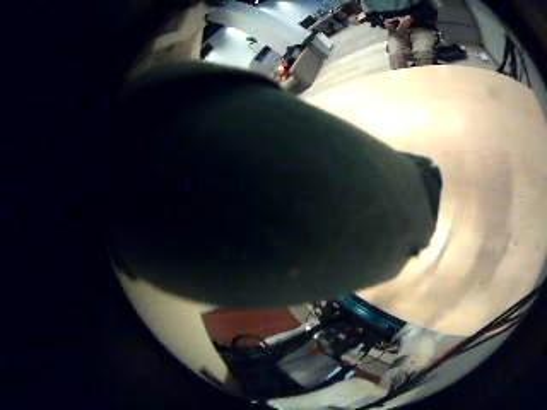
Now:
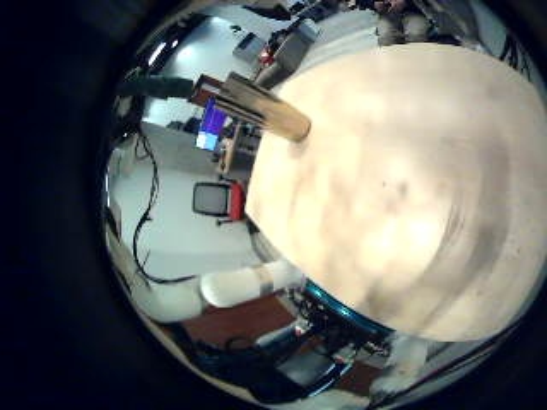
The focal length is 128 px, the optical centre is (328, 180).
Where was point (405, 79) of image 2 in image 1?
[415, 101]
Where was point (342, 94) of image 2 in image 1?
[362, 114]
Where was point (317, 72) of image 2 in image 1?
[337, 91]
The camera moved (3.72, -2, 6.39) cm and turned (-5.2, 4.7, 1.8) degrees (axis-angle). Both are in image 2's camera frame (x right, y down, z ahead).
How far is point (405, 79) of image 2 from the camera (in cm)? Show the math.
Match in image 1: (415, 101)
Lens distortion: too large to triangulate
Estimated depth ≈ 23.3 cm
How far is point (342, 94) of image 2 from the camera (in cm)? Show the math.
Match in image 1: (362, 114)
Lens distortion: too large to triangulate
Estimated depth ≈ 34.5 cm
